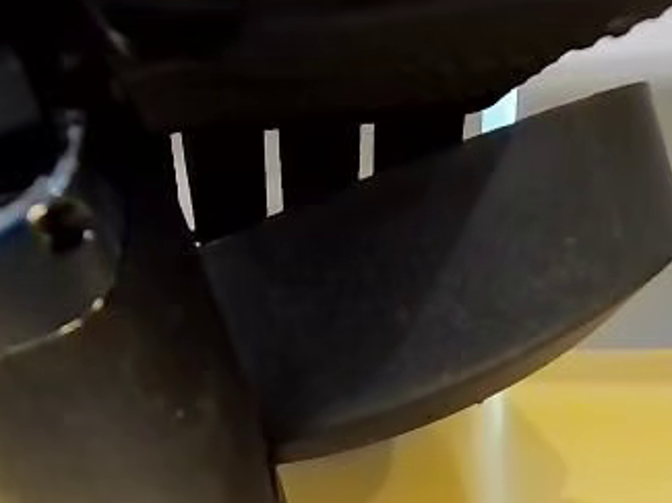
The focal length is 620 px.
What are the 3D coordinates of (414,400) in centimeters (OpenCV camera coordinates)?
(0.9, 1.7, 7.1)

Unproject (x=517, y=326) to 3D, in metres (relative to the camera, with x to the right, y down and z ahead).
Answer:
(0.021, 0.009, 0.075)

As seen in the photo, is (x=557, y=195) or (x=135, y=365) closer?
(x=135, y=365)

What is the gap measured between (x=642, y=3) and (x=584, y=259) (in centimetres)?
2.9

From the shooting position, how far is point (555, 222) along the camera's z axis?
0.261 ft

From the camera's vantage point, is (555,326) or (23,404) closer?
(23,404)

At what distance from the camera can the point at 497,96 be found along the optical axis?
7.8cm

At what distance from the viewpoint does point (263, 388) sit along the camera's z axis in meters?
0.068

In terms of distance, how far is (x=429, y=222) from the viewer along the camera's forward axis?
0.077 metres

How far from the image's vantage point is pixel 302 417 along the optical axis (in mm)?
68

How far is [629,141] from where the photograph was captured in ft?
0.291

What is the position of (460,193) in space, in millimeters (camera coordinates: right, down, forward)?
(14, -6, 78)

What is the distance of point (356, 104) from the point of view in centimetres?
6.7

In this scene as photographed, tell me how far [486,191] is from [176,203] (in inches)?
1.46

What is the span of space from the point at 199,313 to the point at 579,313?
0.149 ft

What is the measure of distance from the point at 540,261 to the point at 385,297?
19 mm

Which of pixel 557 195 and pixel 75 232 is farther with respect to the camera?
pixel 557 195

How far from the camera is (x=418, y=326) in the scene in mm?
73

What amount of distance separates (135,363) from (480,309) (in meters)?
0.040

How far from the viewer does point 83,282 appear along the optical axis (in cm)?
5.0
